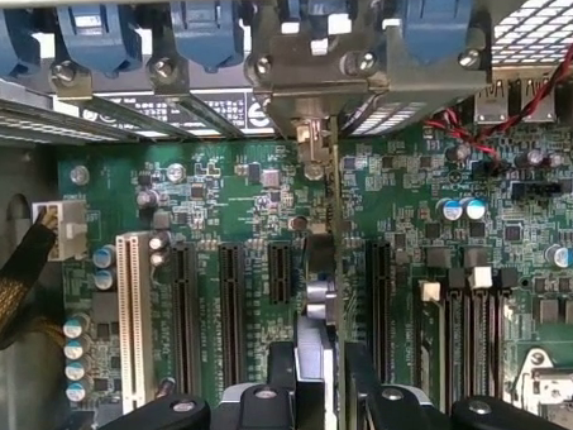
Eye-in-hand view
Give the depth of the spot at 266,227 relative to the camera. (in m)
~0.212 meters
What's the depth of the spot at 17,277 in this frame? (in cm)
~15.1 centimeters
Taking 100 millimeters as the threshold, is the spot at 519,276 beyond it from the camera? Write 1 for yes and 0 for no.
1
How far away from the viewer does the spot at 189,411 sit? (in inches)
~3.9 inches
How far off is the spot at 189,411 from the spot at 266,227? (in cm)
~11.9 centimeters
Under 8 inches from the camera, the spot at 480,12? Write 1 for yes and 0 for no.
1
